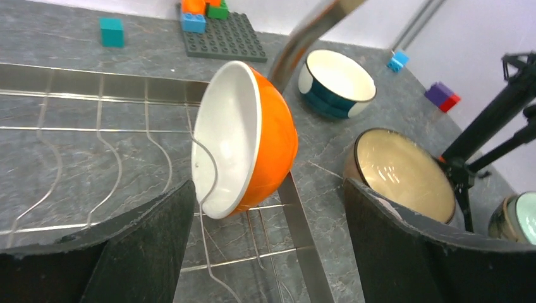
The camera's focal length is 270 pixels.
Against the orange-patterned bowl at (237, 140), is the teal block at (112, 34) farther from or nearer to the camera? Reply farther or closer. Farther
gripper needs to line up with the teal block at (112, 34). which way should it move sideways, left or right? Left
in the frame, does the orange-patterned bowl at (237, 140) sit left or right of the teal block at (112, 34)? Right
